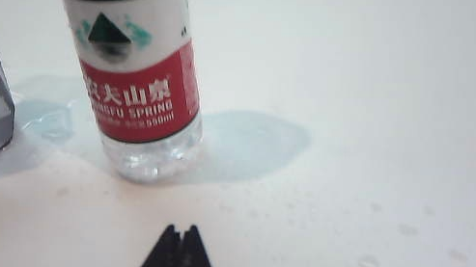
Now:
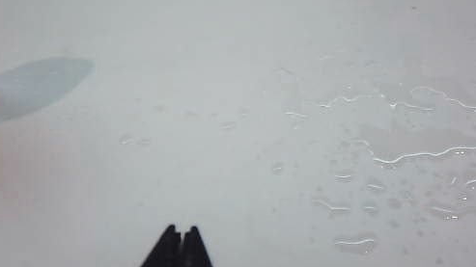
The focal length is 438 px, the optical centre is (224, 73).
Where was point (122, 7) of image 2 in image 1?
[336, 67]
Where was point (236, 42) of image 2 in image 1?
out of view
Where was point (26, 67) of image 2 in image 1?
[229, 115]
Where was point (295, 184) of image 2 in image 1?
out of view
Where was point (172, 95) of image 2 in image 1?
[423, 216]
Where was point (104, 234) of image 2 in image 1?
out of view
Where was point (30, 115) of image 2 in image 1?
[237, 182]
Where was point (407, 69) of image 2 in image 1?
out of view
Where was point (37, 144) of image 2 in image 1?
[248, 228]
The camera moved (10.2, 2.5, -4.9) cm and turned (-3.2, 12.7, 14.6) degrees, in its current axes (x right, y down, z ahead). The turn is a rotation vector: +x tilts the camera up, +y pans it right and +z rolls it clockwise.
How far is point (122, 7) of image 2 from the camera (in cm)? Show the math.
In image 1: (336, 67)
Lens distortion: small
Corrected for the turn = (336, 67) rotated by (3.2, -12.7, -14.6) degrees = (230, 28)
Disparity in x = 230 − 122 = 108 px
Pixels from centre = 230 − 224 = 6 px
Depth = (focal length × move right − pixels from centre × move ahead) ÷ disparity = (438 × 10.2 − 6 × (-4.9)) ÷ 108 = (4467.6 − (-29.4)) ÷ 108 = 4497 ÷ 108 = 41.6 cm
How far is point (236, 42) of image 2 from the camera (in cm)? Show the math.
In image 1: out of view, so can't triangulate
Depth by eye ≈ 34.3 cm
